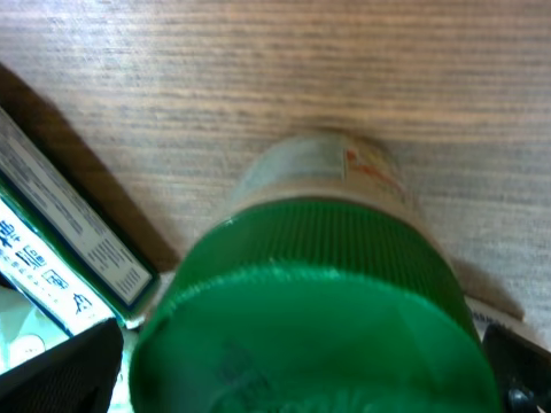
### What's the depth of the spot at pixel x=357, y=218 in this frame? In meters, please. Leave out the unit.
0.068

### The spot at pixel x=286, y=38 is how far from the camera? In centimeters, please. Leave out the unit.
12.0

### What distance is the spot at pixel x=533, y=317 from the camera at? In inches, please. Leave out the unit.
5.8

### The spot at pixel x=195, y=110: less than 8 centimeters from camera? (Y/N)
N.

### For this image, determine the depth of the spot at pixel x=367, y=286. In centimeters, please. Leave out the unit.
5.4

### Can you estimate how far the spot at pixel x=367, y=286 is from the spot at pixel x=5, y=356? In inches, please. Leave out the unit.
6.6

